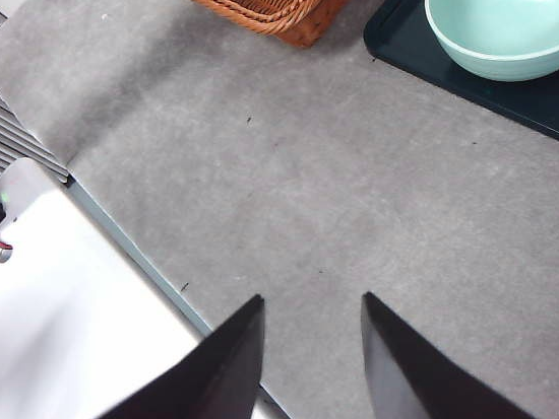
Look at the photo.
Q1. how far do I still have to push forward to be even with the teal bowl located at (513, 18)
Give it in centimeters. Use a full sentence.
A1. The teal bowl located at (513, 18) lies ahead of the gripper tips, along the gripper axis, by 27.1cm.

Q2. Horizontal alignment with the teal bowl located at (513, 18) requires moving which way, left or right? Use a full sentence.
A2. The lateral correction needed for the teal bowl located at (513, 18) is to the right.

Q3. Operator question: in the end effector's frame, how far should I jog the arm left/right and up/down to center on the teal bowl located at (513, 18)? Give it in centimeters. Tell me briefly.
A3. Shift 15.3cm to the right and 7.4cm up.

